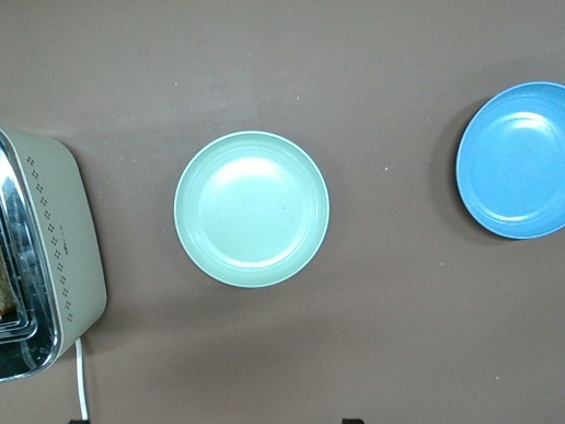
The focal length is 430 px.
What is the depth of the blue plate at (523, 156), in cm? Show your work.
Actual size ~ 19.5 cm
Edges: (523, 84), (523, 238)
Size in pixels = 238 - 84 = 154 px
Distance = focal length * actual size / size in pixels = 430 * 19.5 / 154 = 54.4 cm
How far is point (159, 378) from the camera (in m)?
0.603
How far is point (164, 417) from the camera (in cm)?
61.3
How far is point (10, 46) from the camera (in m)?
0.518
